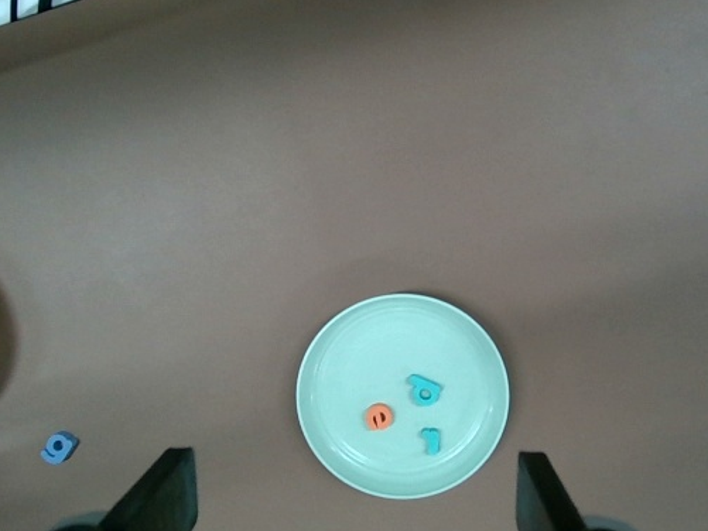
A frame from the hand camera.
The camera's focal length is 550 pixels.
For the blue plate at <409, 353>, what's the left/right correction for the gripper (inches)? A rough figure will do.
right: 1 in
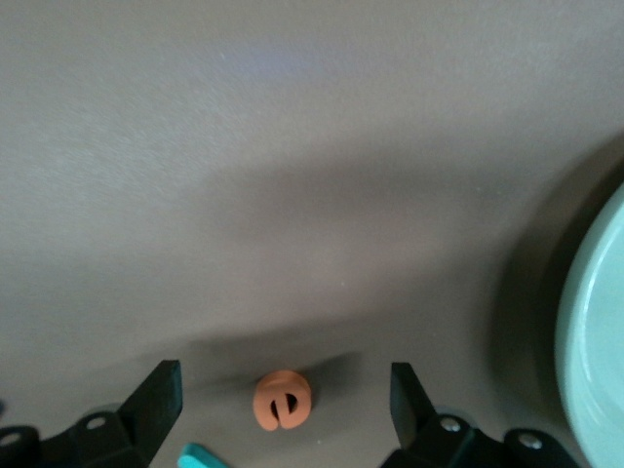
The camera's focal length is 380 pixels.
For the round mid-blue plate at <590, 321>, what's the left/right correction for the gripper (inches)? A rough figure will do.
right: 5 in
